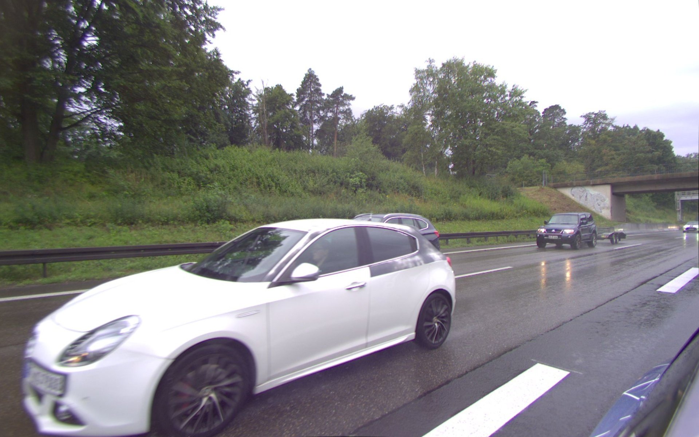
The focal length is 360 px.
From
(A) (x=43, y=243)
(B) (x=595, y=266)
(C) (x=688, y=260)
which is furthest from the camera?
(C) (x=688, y=260)

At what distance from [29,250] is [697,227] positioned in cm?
6248

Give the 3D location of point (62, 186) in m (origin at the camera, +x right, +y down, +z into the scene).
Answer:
(-10.37, -0.99, 13.29)

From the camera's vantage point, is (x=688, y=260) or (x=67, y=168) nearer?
(x=688, y=260)

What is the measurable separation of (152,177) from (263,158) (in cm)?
622

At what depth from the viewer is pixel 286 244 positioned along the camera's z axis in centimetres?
349

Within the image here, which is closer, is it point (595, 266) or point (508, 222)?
point (595, 266)

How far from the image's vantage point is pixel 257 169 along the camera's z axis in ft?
62.1

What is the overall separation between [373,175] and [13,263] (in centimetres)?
1919

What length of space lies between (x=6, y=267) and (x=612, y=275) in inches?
572

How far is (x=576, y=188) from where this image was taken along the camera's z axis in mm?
45420

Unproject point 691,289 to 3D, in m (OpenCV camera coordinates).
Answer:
(7.11, 1.49, 7.40)

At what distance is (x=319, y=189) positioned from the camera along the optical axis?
20359 mm

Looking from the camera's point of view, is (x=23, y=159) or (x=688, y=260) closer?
(x=688, y=260)

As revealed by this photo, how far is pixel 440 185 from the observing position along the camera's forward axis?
96.2 feet

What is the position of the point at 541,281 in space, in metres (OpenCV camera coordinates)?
(4.55, 1.49, 8.36)

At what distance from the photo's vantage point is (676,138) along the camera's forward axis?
3101 inches

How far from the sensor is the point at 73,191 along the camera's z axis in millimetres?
13274

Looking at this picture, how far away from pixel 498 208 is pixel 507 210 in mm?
1423

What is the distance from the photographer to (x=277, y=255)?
14.8 feet

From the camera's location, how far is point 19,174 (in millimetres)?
12951

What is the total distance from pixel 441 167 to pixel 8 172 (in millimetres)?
32164

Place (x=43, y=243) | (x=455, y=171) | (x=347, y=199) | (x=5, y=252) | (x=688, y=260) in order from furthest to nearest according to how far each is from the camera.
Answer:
(x=455, y=171) → (x=347, y=199) → (x=688, y=260) → (x=43, y=243) → (x=5, y=252)
